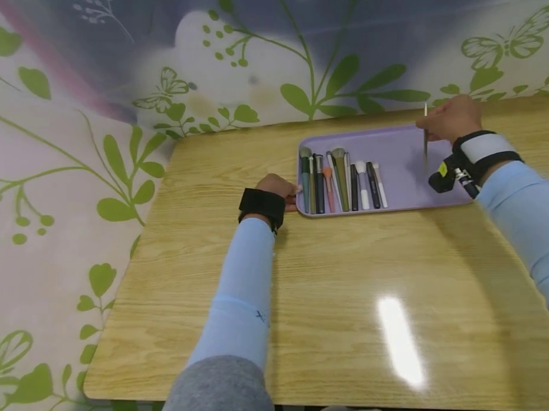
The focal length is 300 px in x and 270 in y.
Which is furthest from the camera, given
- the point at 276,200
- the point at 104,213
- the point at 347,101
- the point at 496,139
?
the point at 347,101

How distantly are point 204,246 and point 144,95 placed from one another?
1.114 feet

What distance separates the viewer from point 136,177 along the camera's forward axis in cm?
59.6

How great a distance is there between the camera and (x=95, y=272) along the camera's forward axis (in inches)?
19.36

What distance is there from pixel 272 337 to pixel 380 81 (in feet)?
1.655

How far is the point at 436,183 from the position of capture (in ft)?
1.284

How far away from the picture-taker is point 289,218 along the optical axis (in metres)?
0.529

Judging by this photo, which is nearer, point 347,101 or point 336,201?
point 336,201

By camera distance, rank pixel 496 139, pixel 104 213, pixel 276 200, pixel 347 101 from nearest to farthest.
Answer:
pixel 496 139
pixel 276 200
pixel 104 213
pixel 347 101

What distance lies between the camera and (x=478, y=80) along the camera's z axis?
1.573 ft

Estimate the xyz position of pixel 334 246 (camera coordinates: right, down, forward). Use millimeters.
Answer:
(99, 75, 478)

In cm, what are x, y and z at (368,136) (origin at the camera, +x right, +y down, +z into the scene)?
(19.0, -15.5, 58.6)

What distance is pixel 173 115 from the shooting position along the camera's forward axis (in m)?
0.677

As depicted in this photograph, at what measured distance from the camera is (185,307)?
1.595 feet

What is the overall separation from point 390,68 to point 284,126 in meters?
0.269

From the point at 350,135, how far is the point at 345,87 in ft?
0.339

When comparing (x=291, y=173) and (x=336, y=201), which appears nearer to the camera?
(x=336, y=201)

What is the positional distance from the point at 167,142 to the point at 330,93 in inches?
15.06

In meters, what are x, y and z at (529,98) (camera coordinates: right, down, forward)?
(0.508, -0.238, 0.549)

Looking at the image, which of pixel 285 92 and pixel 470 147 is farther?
pixel 285 92

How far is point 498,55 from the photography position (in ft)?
1.421

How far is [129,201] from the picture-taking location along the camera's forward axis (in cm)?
56.3

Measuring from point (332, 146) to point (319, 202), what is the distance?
5.83 inches
